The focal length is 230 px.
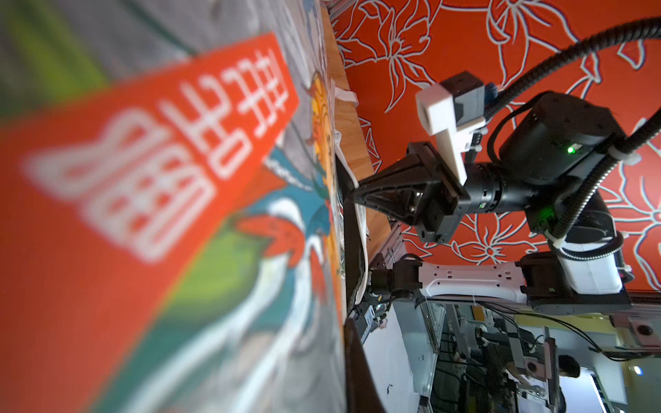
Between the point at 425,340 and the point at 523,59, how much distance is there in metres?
0.912

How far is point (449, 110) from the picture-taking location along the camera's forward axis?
0.189 metres

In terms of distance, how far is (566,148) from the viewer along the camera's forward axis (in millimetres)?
198

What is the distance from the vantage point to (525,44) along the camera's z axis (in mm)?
583

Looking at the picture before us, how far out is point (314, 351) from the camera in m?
0.060

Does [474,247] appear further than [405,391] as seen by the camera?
Yes

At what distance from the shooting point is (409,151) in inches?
10.83

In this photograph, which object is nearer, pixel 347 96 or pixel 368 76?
pixel 347 96

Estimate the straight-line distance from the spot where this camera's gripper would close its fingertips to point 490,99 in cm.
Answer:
20.9

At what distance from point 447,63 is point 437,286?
583 millimetres

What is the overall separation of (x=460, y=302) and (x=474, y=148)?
1.352 ft

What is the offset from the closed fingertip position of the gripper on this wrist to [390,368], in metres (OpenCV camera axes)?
(0.153, 0.397, 0.557)

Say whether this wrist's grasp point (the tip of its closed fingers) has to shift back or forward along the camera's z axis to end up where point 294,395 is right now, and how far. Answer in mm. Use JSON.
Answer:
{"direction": "back", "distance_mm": 41}

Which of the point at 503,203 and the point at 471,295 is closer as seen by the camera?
the point at 503,203

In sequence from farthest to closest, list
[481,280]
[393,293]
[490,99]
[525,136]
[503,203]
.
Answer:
[393,293] → [481,280] → [503,203] → [525,136] → [490,99]

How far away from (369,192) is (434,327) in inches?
39.36

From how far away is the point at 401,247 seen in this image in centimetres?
87.3

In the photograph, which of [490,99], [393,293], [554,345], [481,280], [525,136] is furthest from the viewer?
[554,345]

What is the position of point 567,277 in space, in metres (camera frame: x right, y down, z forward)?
(0.355, 0.114, 0.355)

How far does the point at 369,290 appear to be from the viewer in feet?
2.049

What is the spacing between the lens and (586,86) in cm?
54.9

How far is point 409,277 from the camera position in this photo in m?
0.546

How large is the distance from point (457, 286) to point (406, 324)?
1.223ft

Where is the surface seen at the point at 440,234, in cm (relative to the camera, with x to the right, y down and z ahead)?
(10.8, 3.5, 23.9)

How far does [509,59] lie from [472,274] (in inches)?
20.85

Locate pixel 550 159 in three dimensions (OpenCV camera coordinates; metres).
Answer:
(0.194, -0.032, 0.209)

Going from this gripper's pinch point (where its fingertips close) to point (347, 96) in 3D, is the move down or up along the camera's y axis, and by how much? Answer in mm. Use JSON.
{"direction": "up", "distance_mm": 349}
